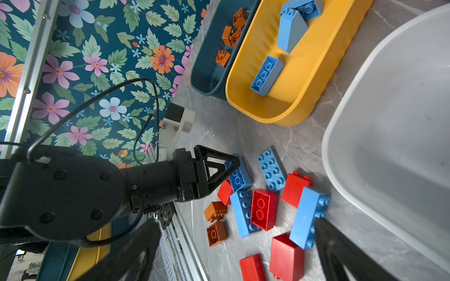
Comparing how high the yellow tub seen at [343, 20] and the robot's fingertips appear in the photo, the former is higher.
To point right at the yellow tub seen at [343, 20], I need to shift 11.9 cm to the right and 11.7 cm up.
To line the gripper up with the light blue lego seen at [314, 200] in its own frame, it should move 9.6 cm to the right and 5.7 cm down.
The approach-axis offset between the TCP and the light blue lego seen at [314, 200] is 7.3 cm.
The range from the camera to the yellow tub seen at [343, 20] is 17.1 cm.
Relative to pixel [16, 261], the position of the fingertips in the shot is higher.
